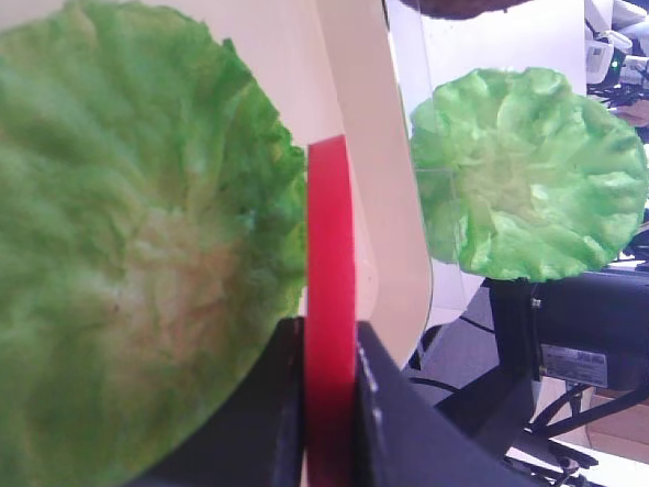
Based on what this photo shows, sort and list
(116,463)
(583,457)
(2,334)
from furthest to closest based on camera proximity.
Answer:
(583,457) → (116,463) → (2,334)

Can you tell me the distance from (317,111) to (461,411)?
1.098 ft

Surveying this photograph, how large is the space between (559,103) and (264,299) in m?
0.16

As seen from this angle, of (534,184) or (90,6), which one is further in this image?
(534,184)

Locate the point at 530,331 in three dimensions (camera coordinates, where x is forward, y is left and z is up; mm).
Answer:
(455, -172, -73)

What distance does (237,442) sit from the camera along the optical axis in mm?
73

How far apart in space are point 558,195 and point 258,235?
0.17 metres

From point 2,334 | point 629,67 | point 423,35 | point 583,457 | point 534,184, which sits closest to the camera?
point 2,334

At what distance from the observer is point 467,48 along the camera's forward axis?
333mm

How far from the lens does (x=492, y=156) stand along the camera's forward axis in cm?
26.1

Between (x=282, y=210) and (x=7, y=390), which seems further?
(x=282, y=210)

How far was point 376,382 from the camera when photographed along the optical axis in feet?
0.29

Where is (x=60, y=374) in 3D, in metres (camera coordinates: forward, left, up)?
(0.114, 0.055, -0.027)

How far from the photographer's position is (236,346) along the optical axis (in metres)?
0.16

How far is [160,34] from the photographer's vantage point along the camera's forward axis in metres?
0.12

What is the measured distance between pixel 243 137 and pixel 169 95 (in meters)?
0.03

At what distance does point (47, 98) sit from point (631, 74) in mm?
1223

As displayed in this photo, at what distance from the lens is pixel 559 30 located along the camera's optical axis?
48.8 centimetres

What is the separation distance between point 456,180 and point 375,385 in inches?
8.01

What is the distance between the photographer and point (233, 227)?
15.3 cm

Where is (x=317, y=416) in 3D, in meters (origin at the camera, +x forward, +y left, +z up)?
(0.093, 0.001, -0.029)

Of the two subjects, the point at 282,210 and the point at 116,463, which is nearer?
the point at 116,463

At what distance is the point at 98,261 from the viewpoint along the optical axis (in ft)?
0.39
